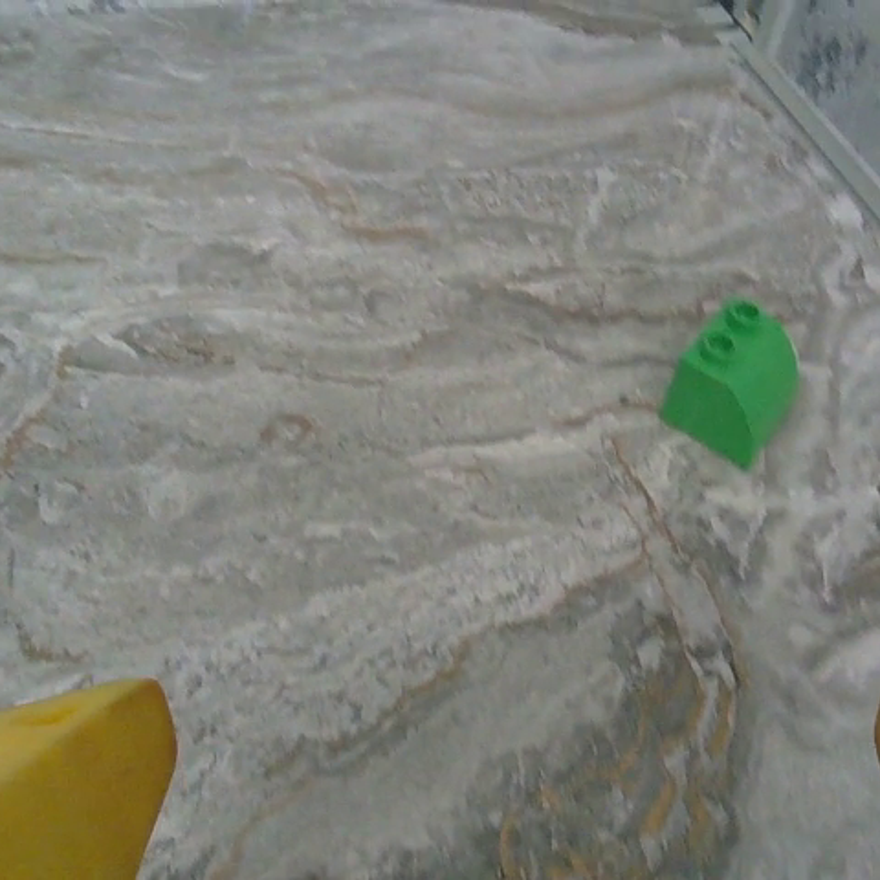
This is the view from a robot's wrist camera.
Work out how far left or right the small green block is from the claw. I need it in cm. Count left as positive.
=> -5.8
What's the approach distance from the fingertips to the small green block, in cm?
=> 11.3
